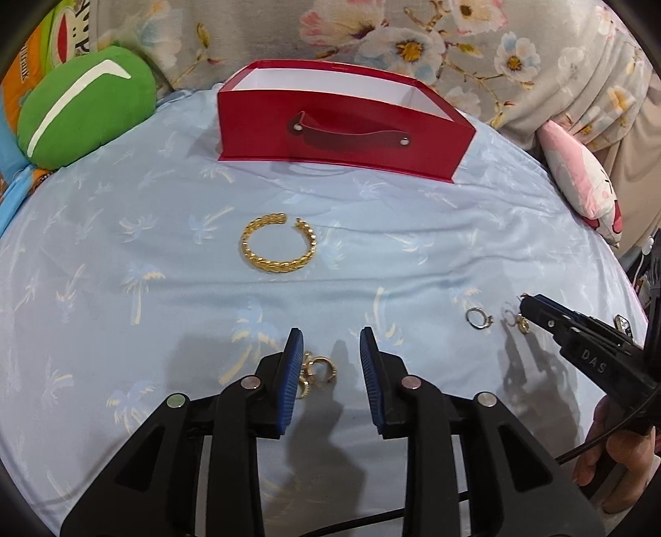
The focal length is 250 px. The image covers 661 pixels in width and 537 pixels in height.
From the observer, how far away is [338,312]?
0.556 ft

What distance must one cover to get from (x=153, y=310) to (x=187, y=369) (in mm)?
51

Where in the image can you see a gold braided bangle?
(278,244)

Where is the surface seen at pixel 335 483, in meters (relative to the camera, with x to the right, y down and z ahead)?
(0.003, 0.115, 0.100)

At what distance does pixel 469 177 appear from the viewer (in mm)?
355

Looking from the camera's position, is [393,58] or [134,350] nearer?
[134,350]

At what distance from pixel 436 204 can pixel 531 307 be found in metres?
0.167

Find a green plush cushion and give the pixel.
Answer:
(83, 108)

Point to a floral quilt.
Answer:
[455, 46]

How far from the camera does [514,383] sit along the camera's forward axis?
147 millimetres

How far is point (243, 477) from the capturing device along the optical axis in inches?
1.59

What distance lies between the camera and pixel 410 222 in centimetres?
24.5

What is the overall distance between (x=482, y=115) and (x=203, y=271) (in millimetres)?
796

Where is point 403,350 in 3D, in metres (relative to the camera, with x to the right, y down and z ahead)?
(0.049, 0.055, 0.159)

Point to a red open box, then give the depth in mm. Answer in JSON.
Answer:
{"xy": [343, 136], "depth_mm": 242}

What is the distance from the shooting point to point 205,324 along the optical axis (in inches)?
5.77

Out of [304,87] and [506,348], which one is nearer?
[506,348]

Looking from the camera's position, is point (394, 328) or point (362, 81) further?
point (362, 81)

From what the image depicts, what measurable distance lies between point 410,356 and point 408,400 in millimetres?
90

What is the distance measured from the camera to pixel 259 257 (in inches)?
7.23

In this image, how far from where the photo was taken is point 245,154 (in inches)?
11.04
